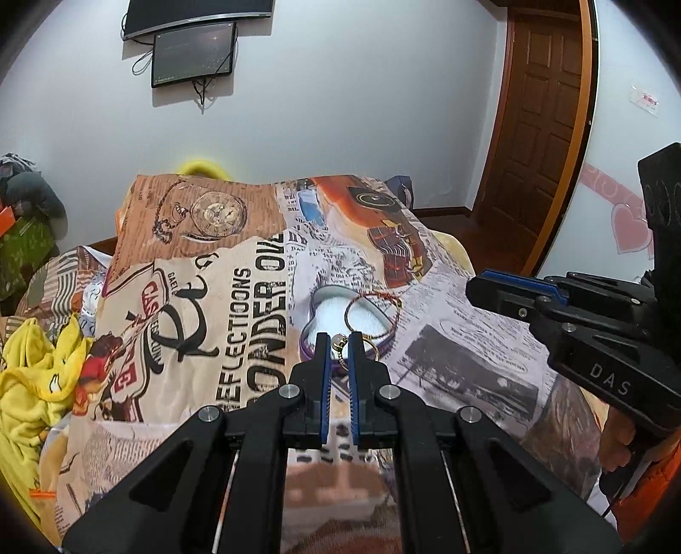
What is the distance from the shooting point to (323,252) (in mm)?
390

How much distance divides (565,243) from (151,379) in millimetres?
1408

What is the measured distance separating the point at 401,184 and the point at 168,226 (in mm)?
1279

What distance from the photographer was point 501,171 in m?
1.673

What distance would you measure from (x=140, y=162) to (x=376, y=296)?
136.8cm

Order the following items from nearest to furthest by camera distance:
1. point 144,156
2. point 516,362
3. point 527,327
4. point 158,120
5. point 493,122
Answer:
point 516,362, point 527,327, point 158,120, point 144,156, point 493,122

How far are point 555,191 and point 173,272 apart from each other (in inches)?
80.00

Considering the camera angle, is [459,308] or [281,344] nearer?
[281,344]

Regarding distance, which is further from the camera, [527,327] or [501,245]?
[501,245]

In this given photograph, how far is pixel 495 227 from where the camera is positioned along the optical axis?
1.855 meters

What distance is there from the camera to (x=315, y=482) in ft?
0.481

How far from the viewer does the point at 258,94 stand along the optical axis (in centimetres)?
102.1

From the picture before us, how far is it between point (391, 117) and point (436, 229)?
901 millimetres

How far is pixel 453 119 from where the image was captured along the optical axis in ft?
5.027

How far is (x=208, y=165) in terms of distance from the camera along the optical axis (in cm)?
112.2

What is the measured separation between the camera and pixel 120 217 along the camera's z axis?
45.7cm

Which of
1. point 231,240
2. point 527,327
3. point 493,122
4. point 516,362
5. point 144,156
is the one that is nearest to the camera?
point 516,362

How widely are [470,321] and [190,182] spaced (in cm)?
63.7

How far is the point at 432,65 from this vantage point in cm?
120.7

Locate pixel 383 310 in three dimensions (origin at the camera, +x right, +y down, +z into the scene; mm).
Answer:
(48, 40, 291)

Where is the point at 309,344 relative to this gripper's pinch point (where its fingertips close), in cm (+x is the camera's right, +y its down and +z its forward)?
(-3.1, 3.4, 12.1)

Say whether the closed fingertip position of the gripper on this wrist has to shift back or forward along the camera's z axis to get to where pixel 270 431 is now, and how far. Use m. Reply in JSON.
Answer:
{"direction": "back", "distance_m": 0.069}

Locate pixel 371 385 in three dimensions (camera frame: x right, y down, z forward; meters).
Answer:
(0.011, 0.038, 0.085)

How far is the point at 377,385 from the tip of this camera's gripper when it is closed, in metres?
0.047

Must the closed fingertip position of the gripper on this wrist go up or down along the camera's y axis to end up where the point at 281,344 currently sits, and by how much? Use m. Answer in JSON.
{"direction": "down", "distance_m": 0.038}

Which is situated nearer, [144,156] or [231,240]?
[231,240]

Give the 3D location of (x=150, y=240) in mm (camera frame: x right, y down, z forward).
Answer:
(-386, -70, 423)
